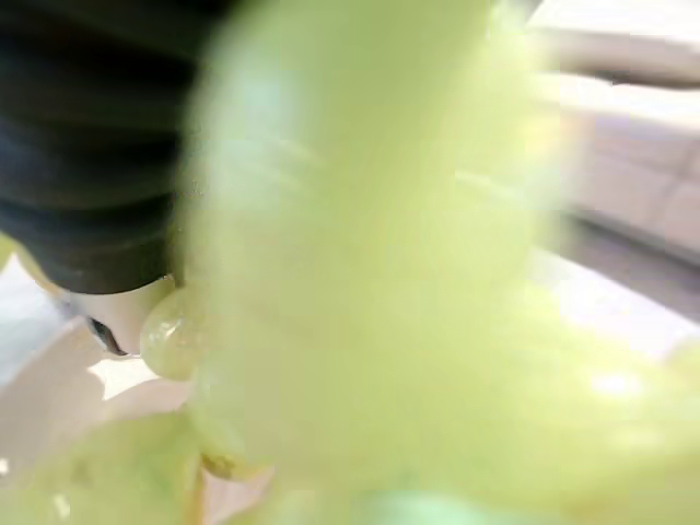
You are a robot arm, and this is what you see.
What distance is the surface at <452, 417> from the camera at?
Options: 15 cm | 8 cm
8 cm

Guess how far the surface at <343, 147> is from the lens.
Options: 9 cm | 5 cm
5 cm

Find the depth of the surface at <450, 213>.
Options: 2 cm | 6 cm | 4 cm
6 cm

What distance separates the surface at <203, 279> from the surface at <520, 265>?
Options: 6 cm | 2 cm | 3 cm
6 cm

